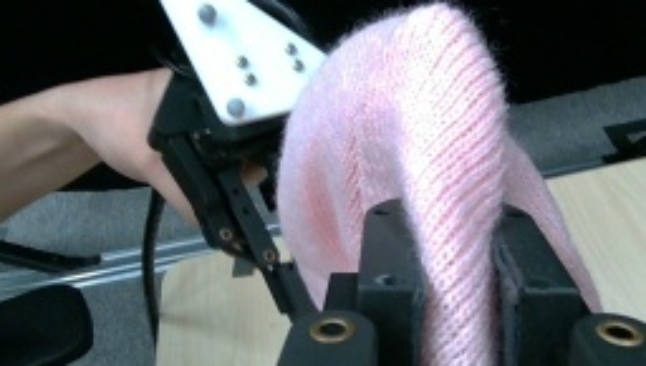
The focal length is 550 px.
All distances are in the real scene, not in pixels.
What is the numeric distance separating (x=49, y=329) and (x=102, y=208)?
1134 mm

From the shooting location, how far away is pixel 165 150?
0.835 feet

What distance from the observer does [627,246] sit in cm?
49.4

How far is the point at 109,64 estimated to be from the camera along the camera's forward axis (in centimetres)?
107.3

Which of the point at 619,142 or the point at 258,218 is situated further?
the point at 619,142

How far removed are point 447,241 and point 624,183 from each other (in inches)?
21.63

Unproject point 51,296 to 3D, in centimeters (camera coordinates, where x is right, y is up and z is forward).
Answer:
(-25.0, -10.6, 53.7)

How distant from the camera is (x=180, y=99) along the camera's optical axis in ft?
0.820

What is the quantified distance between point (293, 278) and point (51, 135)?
0.173 m

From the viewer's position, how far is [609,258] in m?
0.490

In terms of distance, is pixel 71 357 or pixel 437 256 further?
pixel 71 357

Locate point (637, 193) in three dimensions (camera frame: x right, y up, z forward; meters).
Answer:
(0.324, -0.010, 0.532)

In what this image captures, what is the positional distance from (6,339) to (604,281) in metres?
0.535

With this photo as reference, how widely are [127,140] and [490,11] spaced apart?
3.148 ft

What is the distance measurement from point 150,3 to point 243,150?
0.837m

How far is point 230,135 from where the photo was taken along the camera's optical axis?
0.816 feet

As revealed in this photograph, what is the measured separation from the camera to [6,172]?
353 mm

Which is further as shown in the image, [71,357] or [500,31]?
[500,31]

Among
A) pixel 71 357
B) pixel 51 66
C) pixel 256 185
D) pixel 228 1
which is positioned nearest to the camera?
pixel 228 1

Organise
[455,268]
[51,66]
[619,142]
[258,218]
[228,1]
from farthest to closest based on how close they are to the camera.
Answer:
[619,142] → [51,66] → [258,218] → [228,1] → [455,268]

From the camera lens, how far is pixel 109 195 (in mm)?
1612

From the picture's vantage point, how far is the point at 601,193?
1.774 ft

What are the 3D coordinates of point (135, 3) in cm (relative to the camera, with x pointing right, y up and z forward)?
(-31.8, 30.7, 99.5)
